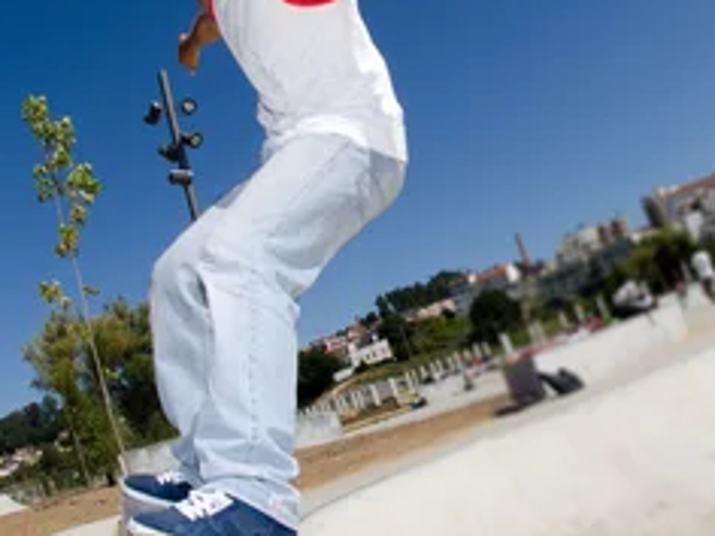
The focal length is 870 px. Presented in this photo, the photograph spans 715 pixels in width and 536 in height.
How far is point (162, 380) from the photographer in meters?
2.78

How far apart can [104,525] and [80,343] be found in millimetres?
6733

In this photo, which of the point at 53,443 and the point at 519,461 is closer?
the point at 519,461

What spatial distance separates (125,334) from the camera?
12494 mm

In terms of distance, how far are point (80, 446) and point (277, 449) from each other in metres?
9.91

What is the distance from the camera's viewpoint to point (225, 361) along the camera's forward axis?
8.37 feet

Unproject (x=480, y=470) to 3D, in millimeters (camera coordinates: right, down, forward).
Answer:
(1016, 1653, 7098)

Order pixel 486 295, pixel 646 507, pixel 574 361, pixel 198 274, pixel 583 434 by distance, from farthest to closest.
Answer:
pixel 486 295 → pixel 574 361 → pixel 583 434 → pixel 646 507 → pixel 198 274

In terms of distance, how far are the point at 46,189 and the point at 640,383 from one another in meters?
8.91

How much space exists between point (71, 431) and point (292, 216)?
1019 centimetres

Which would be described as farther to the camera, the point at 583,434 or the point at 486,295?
the point at 486,295

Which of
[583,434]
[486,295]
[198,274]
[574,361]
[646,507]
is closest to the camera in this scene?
[198,274]

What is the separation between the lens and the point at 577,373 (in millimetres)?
14493

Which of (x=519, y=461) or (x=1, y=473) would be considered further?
(x=1, y=473)

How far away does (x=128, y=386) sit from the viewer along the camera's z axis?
11.6 meters

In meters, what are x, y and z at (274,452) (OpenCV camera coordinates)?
(-0.24, 0.55, 2.65)

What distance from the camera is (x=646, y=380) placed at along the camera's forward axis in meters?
8.28

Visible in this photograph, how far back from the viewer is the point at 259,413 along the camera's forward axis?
262cm

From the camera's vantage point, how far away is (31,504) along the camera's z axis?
13131mm

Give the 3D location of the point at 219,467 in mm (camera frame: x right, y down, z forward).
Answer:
(-388, 573, 2584)

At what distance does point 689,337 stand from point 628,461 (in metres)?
9.25

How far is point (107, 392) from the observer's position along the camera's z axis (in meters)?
11.5

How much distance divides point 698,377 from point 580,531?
2.78 meters
